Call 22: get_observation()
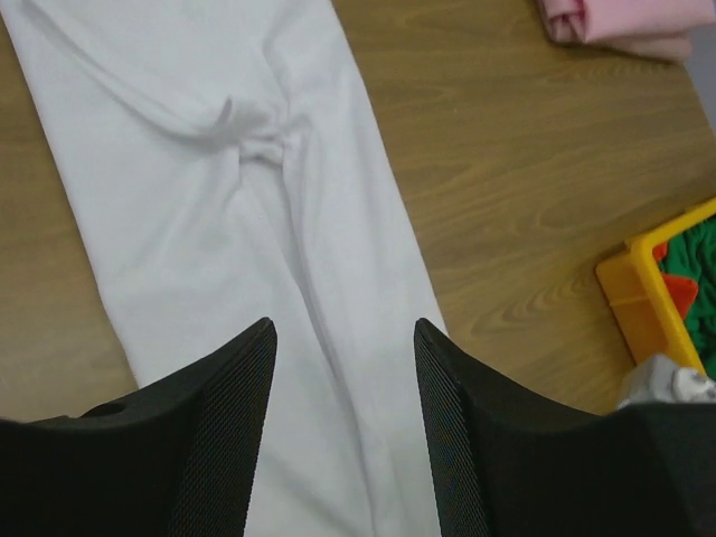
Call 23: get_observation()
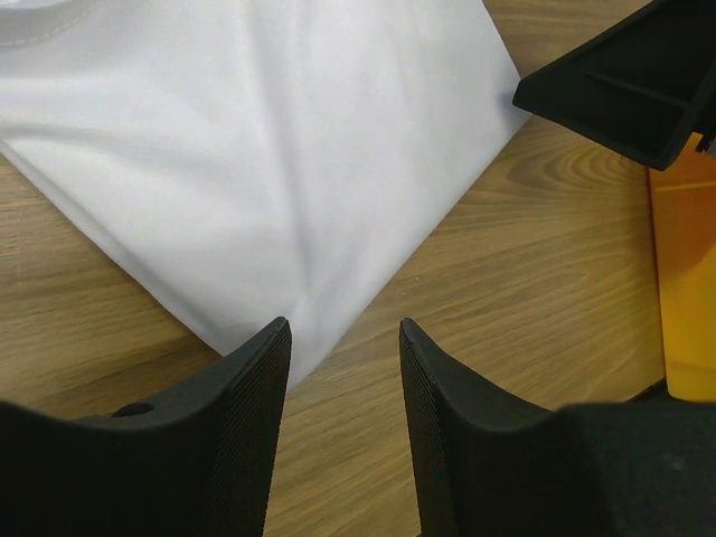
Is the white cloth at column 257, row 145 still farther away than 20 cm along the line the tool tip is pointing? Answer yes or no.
No.

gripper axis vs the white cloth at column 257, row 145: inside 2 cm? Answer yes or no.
No.

